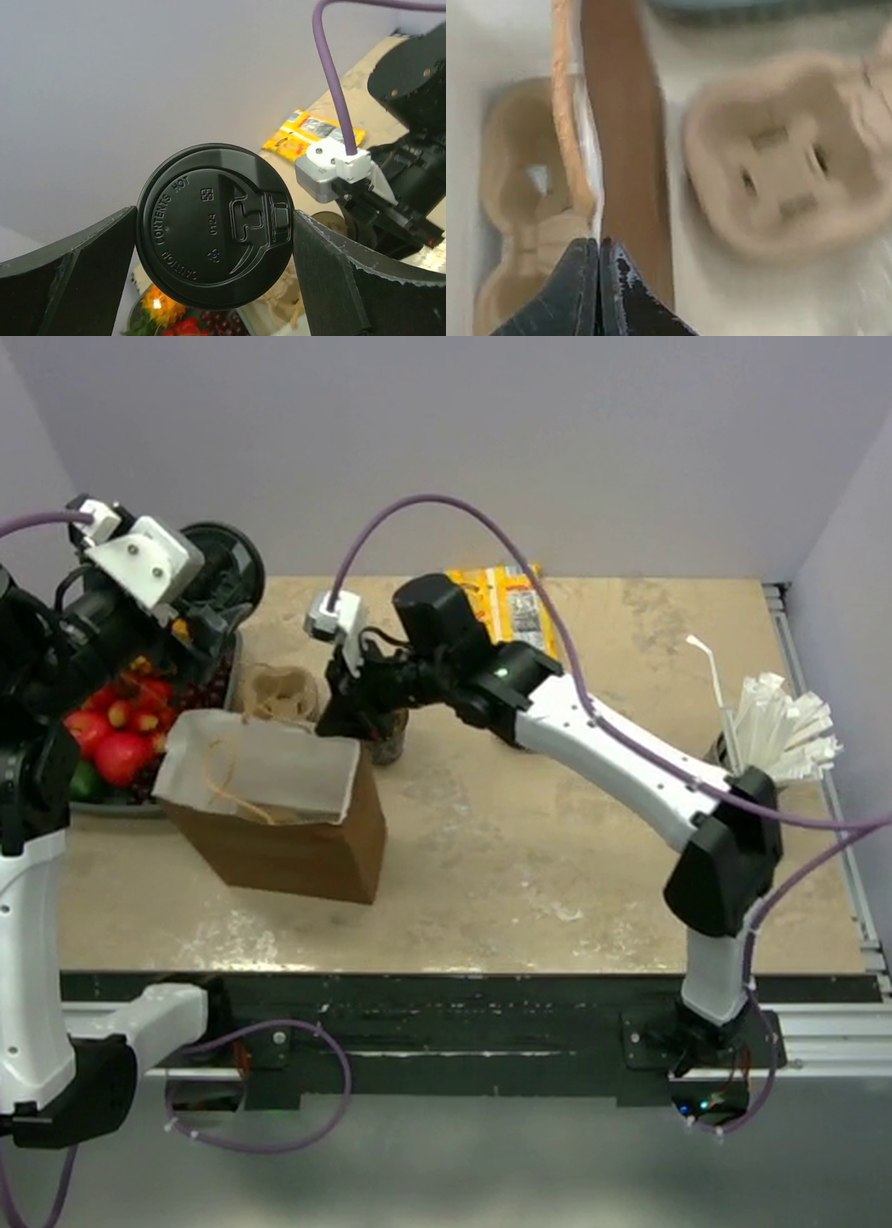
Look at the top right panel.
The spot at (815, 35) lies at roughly 44 centimetres from the camera.
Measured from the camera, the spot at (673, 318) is 10 centimetres away.
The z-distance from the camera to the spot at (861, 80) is 37 centimetres.
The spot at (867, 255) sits 40 centimetres from the camera.
